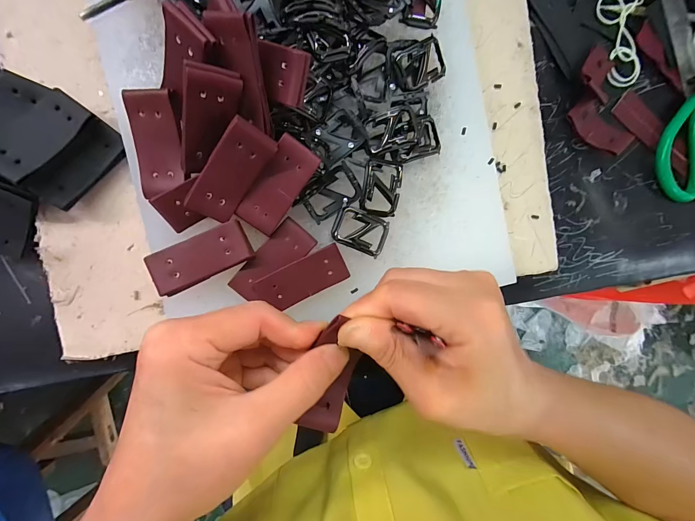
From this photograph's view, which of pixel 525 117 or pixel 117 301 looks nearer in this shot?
pixel 117 301

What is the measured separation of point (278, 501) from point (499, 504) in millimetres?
147

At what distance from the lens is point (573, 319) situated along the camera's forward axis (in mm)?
841

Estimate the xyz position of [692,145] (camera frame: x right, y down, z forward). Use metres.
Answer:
(0.350, -0.117, 0.317)

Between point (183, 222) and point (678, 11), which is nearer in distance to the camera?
point (183, 222)

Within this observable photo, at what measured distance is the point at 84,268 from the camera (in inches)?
8.62

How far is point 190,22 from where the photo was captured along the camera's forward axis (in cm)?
15.6

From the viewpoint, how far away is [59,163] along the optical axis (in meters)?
0.20

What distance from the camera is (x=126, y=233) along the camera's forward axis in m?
0.22

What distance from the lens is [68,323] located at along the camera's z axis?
21.9 cm

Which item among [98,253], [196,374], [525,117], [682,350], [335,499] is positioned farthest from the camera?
[682,350]

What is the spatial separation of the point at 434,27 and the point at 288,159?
0.15 meters

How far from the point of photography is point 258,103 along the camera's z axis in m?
0.18

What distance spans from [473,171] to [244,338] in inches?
7.95

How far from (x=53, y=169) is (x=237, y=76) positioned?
0.441 ft

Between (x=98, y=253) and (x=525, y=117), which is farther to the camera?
(x=525, y=117)

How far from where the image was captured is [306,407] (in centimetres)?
13.9

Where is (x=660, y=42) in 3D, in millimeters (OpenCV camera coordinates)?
(303, -211, 303)

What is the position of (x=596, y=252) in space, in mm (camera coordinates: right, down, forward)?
(241, -8, 304)

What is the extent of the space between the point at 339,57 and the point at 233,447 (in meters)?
0.22

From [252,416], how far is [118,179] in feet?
0.65

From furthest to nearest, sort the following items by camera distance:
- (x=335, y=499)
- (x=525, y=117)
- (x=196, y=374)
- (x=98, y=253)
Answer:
(x=525, y=117), (x=98, y=253), (x=335, y=499), (x=196, y=374)

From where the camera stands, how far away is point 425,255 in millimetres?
234
